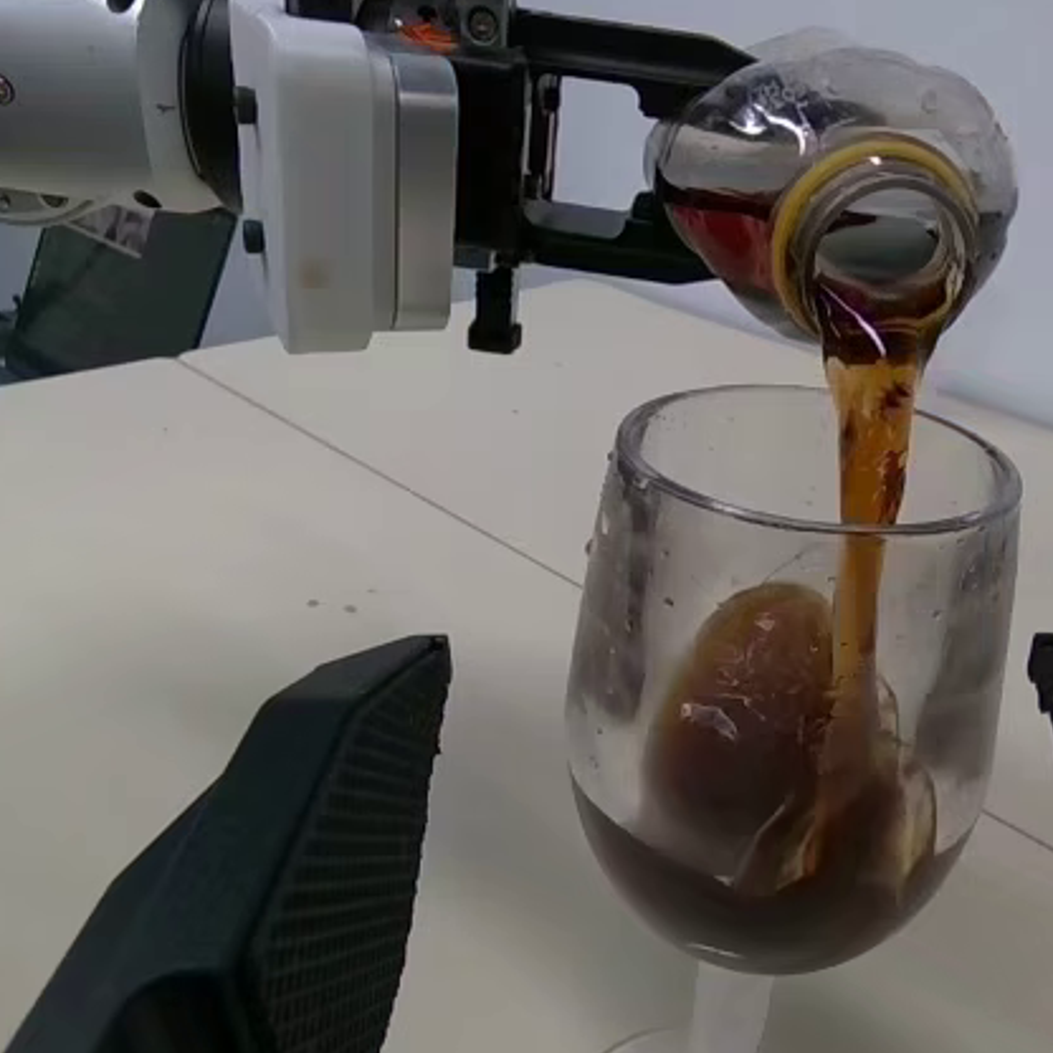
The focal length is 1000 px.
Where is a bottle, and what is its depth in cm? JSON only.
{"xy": [841, 173], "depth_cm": 13.8}
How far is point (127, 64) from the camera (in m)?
0.183
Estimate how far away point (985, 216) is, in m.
0.138
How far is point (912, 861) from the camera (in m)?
0.148
